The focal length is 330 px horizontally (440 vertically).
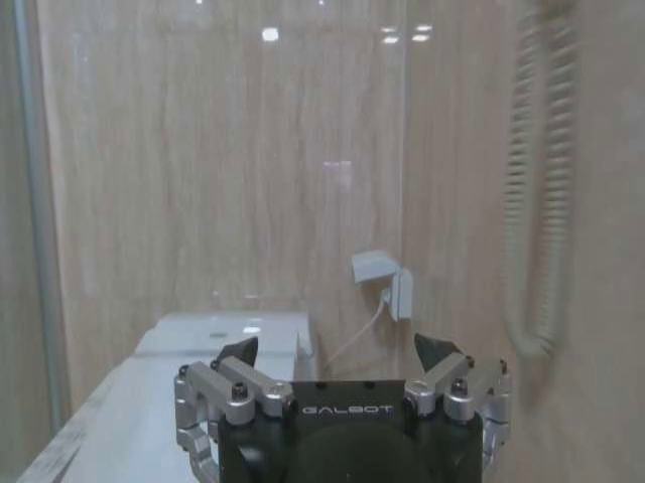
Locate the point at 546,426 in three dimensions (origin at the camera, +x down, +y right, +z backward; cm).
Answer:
(14.0, 22.5, -33.7)

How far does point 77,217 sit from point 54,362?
35.3 centimetres

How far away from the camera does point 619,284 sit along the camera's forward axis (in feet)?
0.85

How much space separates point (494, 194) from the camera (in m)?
0.45

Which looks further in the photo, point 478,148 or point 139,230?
point 139,230

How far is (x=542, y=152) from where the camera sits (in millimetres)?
318

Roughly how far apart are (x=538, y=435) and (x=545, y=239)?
161 mm

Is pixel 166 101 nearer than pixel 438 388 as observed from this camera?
No

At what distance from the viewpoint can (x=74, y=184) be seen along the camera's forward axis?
0.96 m

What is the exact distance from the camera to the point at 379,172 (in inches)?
38.18

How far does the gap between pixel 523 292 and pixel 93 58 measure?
114.2 centimetres

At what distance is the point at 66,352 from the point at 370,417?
1224mm

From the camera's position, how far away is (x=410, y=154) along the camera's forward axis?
87.9cm

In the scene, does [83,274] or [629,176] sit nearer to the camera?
[629,176]

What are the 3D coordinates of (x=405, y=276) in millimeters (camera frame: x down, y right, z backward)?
(59, 199, -846)

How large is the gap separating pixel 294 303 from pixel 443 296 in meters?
0.50

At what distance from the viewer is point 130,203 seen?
0.97 meters

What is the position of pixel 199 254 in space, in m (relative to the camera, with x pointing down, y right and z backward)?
(0.019, -0.391, -0.988)

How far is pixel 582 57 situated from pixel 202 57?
2.966 feet

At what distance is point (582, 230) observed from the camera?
295 millimetres

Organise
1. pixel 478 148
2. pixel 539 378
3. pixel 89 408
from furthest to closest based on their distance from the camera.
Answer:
pixel 89 408 > pixel 478 148 > pixel 539 378

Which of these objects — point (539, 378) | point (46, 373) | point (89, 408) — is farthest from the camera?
point (46, 373)

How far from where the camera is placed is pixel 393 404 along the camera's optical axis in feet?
0.45
